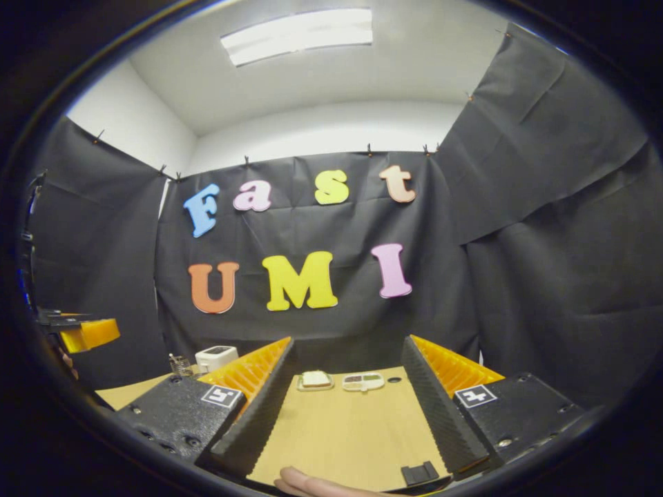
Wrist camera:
- pixel (306, 117) rearward offset from pixel (235, 221): 955 millimeters.
- pixel (351, 364) rearward offset from pixel (296, 406): 401 millimeters.
- pixel (249, 120) rearward offset from pixel (322, 331): 1255 millimeters.
- viewer distance to pixel (397, 192): 1207 millimeters.
- pixel (351, 364) / pixel (296, 406) distance: 461 millimeters.
- spatial distance pixel (249, 120) to pixel (306, 117): 781 millimeters.
- real distance pixel (322, 331) to pixel (397, 192): 947 millimeters.
